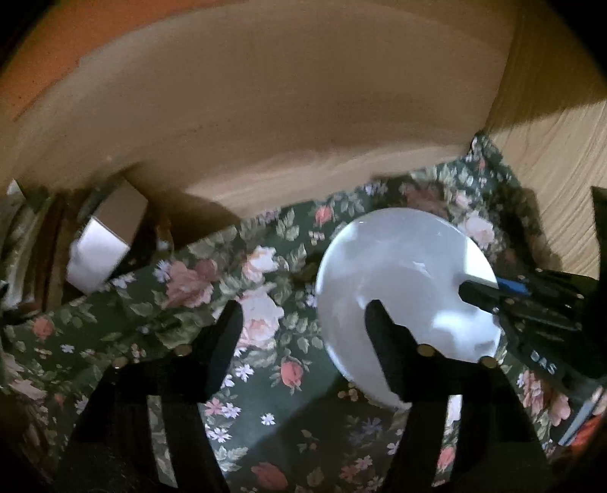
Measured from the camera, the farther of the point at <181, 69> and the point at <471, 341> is the point at <471, 341>.
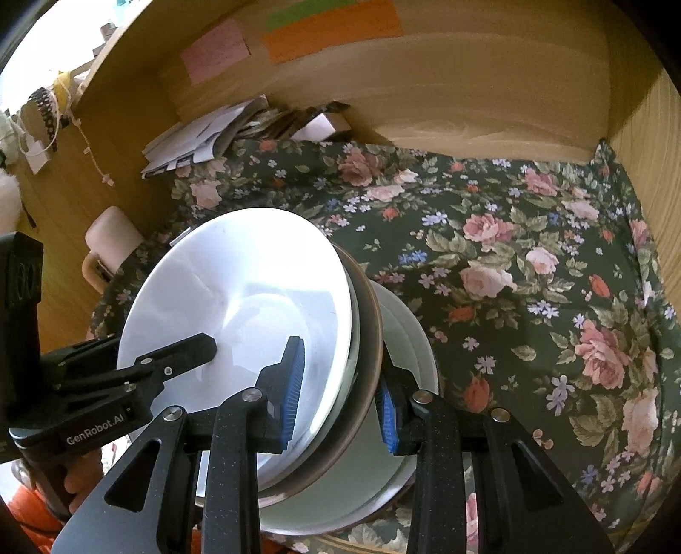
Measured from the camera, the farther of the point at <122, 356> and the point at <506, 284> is the point at <506, 284>.
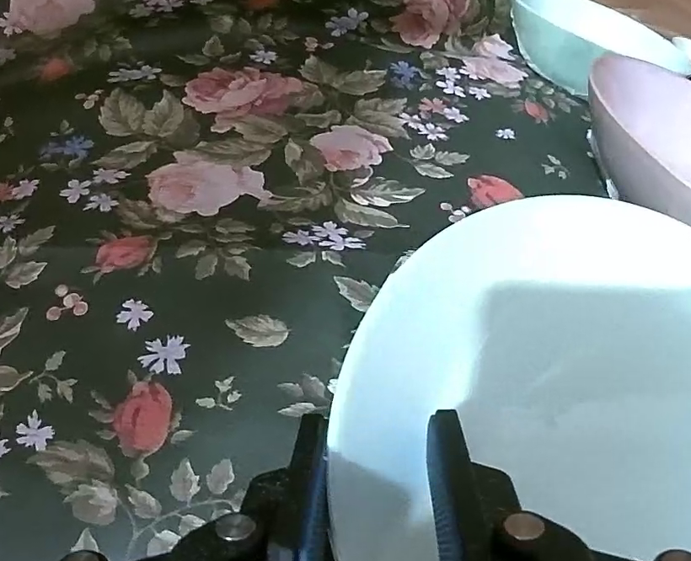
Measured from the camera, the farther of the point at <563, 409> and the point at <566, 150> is the point at <566, 150>.
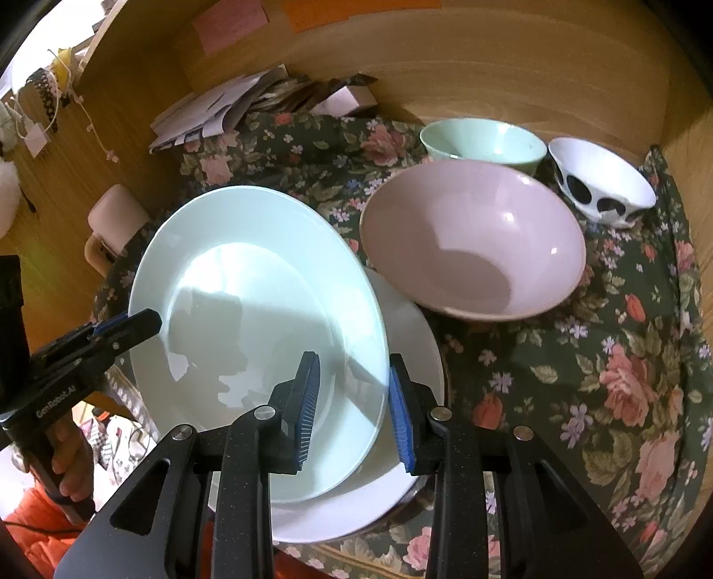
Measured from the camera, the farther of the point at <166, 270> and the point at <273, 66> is the point at <273, 66>.
